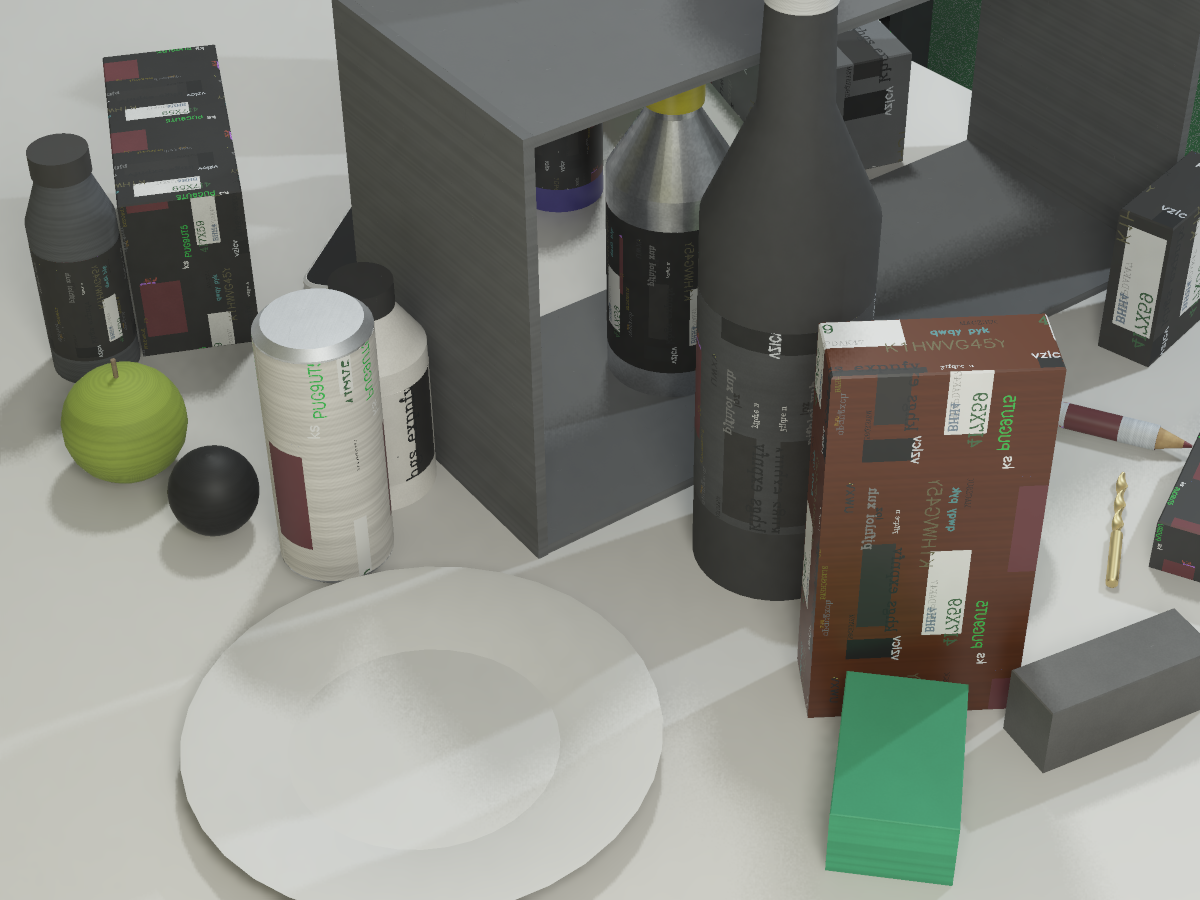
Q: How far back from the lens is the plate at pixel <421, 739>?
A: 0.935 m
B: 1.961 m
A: A: 0.935 m
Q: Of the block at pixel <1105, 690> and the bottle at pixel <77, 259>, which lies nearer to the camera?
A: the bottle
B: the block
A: B: the block
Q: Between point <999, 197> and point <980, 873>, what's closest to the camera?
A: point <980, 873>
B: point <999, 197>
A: A: point <980, 873>
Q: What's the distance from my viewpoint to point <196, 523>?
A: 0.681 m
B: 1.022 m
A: B: 1.022 m
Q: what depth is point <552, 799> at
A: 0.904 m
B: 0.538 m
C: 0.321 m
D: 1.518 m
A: A: 0.904 m
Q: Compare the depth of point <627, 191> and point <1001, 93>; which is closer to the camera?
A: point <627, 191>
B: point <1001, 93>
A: A: point <627, 191>
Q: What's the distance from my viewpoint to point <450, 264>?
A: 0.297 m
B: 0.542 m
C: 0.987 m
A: C: 0.987 m
